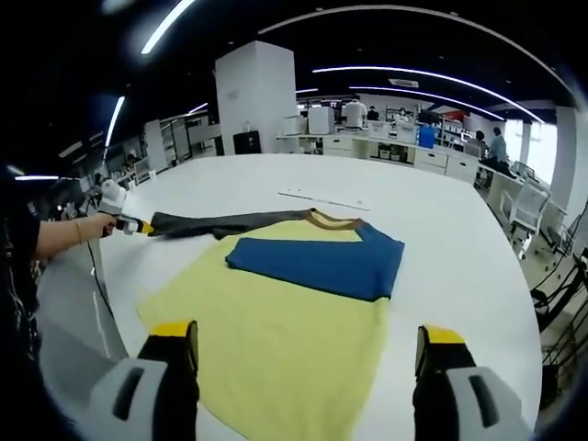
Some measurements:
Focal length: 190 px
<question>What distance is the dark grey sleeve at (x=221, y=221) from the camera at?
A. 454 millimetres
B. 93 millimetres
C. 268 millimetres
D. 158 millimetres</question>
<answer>A</answer>
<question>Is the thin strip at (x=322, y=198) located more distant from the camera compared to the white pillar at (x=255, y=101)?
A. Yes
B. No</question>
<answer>B</answer>
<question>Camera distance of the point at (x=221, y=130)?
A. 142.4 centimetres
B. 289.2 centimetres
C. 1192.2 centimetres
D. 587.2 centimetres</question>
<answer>B</answer>
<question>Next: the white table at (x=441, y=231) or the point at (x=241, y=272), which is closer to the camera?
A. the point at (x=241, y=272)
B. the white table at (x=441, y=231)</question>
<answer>A</answer>
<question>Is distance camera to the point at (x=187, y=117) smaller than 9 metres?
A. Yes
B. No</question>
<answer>A</answer>
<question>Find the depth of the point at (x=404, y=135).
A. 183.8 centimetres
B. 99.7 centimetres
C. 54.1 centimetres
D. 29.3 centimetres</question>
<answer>A</answer>
